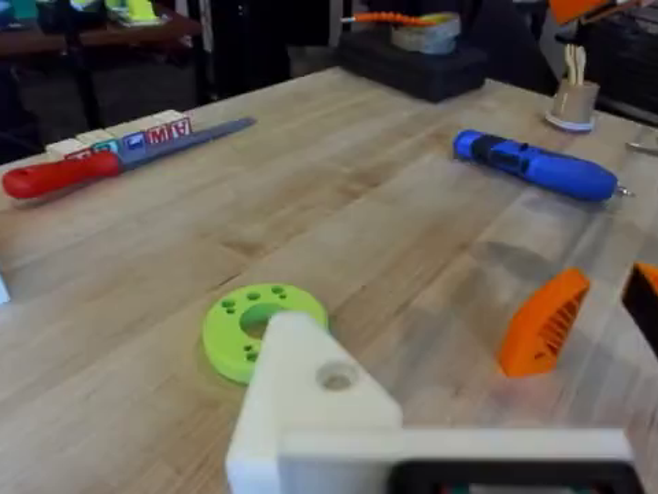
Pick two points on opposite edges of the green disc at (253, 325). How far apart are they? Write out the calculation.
True size ≈ 8.5 cm
Opposite edges: (209, 357), (304, 291)
Apparent size = sqrt((304 - 209)^2 + (357 - 291)^2) = 116 px
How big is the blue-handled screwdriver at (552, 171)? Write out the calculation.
True size ≈ 23.4 cm
Opposite edges: (454, 145), (630, 192)
Apparent size = sqrt((630 - 454)^2 + (192 - 145)^2) = 182 px
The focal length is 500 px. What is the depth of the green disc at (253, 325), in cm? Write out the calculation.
Distance from the camera = focal length * true size / apparent size = 500 * 8.5 / 116 = 36.6 cm
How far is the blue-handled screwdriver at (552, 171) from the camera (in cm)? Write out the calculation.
Distance from the camera = focal length * true size / apparent size = 500 * 23.4 / 182 = 64.3 cm
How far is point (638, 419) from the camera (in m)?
0.35
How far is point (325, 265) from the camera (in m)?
0.45
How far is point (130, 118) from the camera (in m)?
2.38
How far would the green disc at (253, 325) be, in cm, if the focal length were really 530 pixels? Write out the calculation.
Distance from the camera = focal length * true size / apparent size = 530 * 8.5 / 116 = 38.8 cm
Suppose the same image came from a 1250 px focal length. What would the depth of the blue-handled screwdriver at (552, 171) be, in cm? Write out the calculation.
Distance from the camera = focal length * true size / apparent size = 1250 * 23.4 / 182 = 160.7 cm
